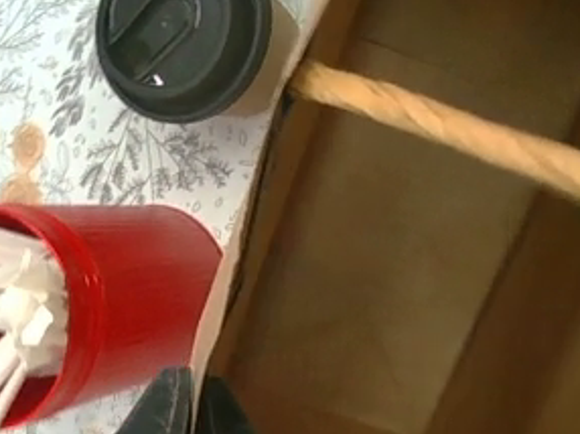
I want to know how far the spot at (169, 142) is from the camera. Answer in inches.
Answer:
I'd say 19.1 inches.
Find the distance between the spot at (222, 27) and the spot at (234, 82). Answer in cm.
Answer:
Looks like 2.5 centimeters.
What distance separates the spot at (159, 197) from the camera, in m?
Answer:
Estimated at 0.488 meters.
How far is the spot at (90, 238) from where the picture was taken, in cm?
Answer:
36.0 centimeters, roughly.
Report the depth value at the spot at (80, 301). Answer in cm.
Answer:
Roughly 33.5 centimeters.
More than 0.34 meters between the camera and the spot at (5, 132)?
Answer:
Yes.
